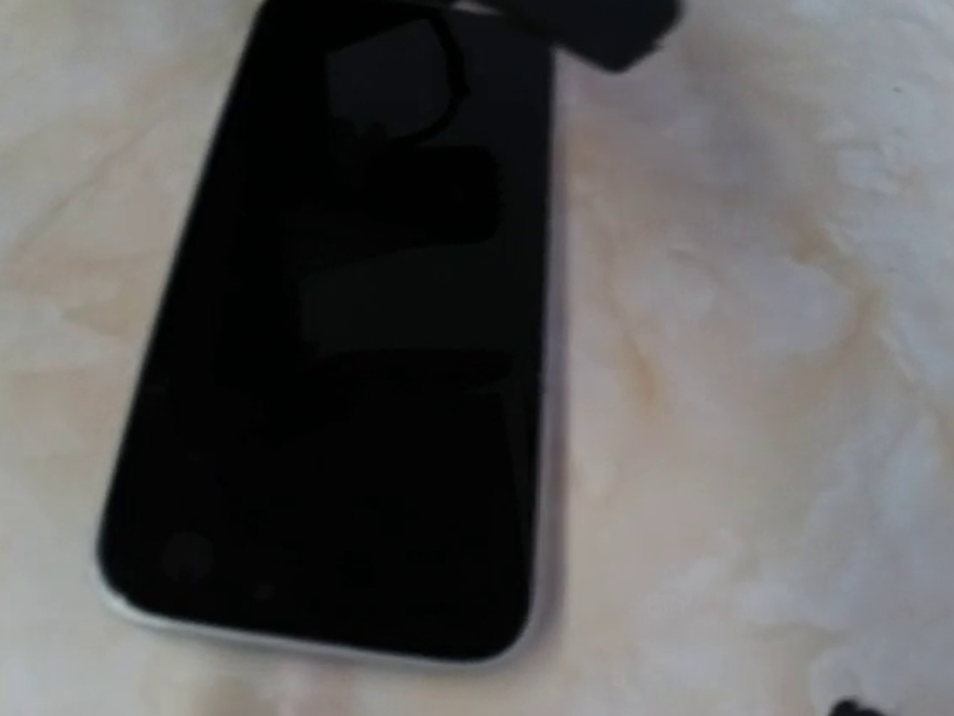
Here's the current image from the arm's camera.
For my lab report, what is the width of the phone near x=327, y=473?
Around 7.0 cm, I'd say.
